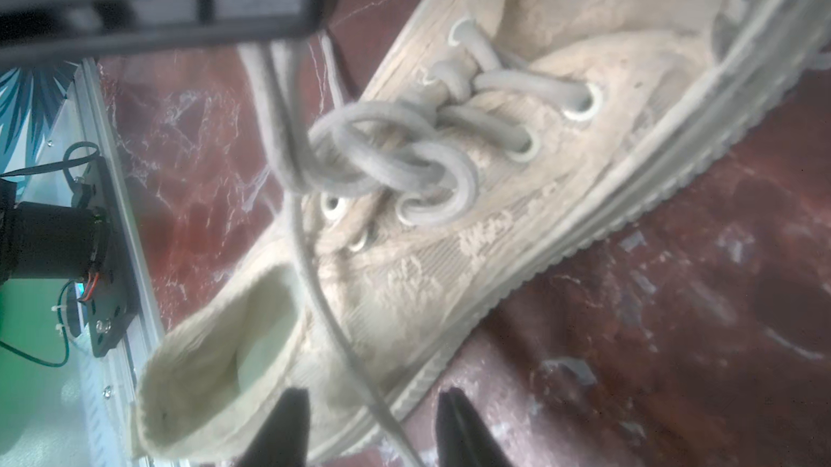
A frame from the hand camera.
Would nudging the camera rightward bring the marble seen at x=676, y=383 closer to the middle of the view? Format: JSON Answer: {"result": "yes"}
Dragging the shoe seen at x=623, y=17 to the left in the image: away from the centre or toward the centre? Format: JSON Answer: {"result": "toward the centre"}
